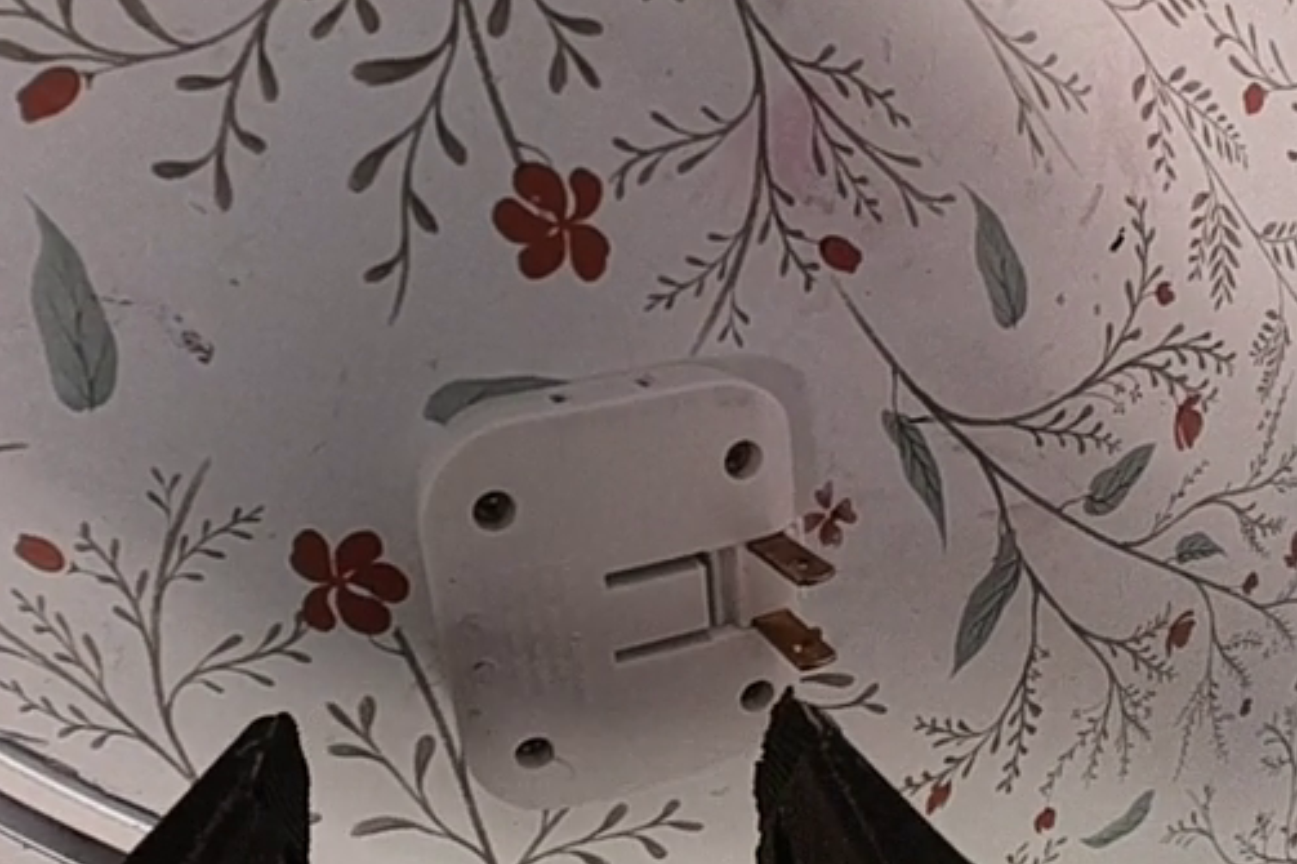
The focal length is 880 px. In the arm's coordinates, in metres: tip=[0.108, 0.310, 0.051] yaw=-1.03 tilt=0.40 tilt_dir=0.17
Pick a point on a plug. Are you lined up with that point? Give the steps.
Plug: pixel (617, 571)
Spot straight below the gripper: (506, 668)
Gap right in the image: about 0.015 m
Gap up in the image: about 0.014 m
Image right, in the arm's axes = (cos(yaw), sin(yaw)) = (cos(-1.03), sin(-1.03)) = (0.515, -0.857)
Image up, in the arm's axes = (-sin(yaw), cos(yaw)) = (0.857, 0.515)
Move = gap right * image right + gap up * image up = 0.015 * (0.515, -0.857) + 0.014 * (0.857, 0.515) = (0.020, -0.006) m
New position = tip + move = (0.108, 0.310) + (0.020, -0.006) = (0.128, 0.304) m
Distance to move = sqrt(0.020^2 + (-0.006)^2) = 0.021 m
Lined up (within 0.02 m)? 0.021 >= 0.02, so no
